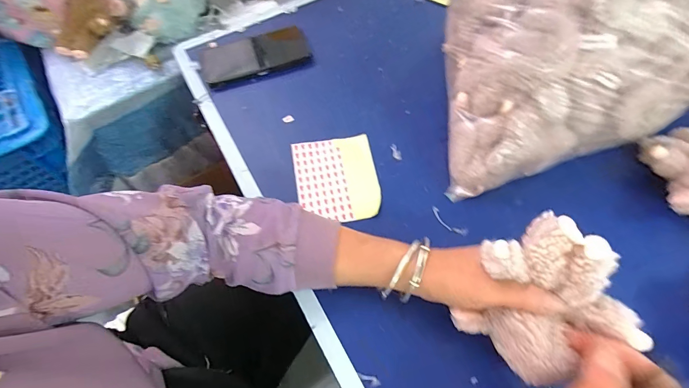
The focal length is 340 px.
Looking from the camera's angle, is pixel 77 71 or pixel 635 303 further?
pixel 77 71

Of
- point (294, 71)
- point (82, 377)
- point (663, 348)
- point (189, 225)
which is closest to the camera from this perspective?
point (82, 377)

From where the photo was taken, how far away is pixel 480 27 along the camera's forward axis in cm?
38.6

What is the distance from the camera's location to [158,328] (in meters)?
0.46

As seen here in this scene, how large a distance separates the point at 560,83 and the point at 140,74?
1.941 feet

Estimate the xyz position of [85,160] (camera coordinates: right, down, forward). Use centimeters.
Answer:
(-43.2, -5.6, 57.3)

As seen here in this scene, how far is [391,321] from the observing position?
0.35 metres

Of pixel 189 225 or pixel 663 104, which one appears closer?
pixel 189 225

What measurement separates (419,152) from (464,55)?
0.413 ft

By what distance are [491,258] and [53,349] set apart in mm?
302

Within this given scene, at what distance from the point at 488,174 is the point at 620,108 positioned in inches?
5.75

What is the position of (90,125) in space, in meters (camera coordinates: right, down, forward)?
(-0.399, -0.107, 0.540)

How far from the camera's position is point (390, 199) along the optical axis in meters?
0.42

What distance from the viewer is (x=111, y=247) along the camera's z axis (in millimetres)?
255

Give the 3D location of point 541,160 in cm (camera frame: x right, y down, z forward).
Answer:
(22.1, -3.8, 38.5)

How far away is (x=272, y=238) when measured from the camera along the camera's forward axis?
1.086ft

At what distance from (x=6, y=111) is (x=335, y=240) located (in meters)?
0.57

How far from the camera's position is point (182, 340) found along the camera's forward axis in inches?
18.59

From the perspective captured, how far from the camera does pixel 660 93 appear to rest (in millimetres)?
360

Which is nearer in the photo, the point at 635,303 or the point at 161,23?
the point at 635,303

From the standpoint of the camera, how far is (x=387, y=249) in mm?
325

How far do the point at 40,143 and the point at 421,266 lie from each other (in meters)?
0.59

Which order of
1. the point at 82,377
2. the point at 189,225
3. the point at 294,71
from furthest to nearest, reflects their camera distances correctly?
the point at 294,71 > the point at 189,225 > the point at 82,377
